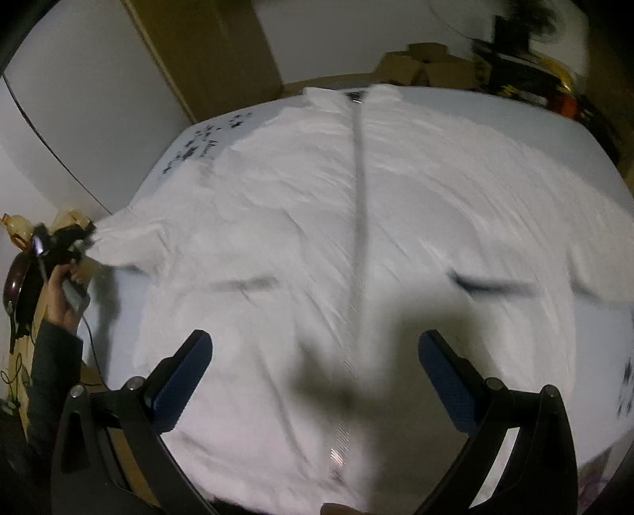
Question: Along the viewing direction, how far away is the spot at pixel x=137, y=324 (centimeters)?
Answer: around 31.6 cm

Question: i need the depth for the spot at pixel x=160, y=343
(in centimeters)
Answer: around 24.6 cm

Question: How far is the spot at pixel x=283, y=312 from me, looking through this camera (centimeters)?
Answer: around 22.8 cm

